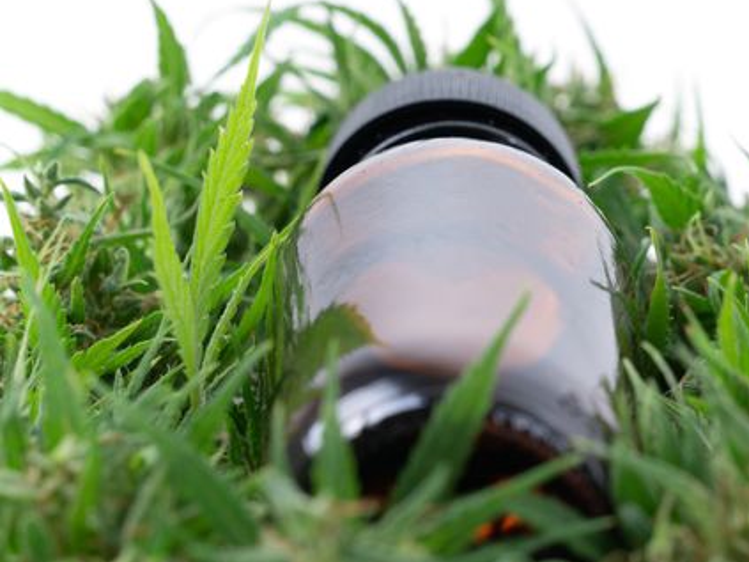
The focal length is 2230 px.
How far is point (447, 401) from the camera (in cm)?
32.9
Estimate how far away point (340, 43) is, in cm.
53.6
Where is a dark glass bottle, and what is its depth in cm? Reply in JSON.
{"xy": [457, 279], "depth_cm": 35.8}
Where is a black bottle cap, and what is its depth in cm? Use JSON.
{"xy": [450, 119], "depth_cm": 44.0}
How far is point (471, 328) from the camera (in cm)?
34.6
